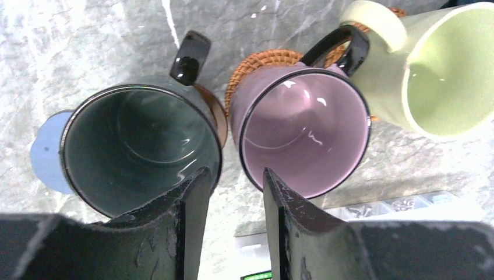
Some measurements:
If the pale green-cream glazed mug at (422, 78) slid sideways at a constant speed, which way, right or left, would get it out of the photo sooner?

Right

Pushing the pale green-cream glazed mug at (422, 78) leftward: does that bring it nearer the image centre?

Yes

